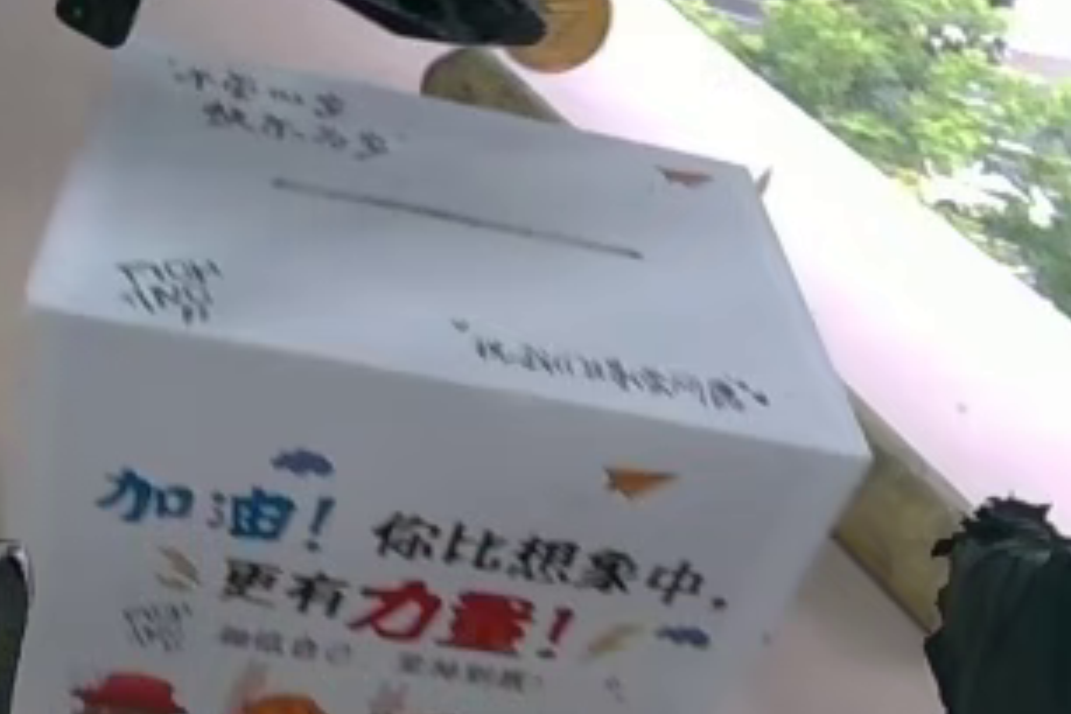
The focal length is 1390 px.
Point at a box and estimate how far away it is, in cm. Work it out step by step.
Pixel: (404, 554)
Edge pixels: (25, 414), (834, 519)
Size in pixels = sqrt((834 - 25)^2 + (519 - 414)^2) = 816 px
Actual size: about 17.2 cm
Depth = focal length * actual size / size in pixels = 1390 * 17.2 / 816 = 29.3 cm
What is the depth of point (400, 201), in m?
0.315
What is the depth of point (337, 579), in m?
0.309
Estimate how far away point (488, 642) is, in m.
0.320
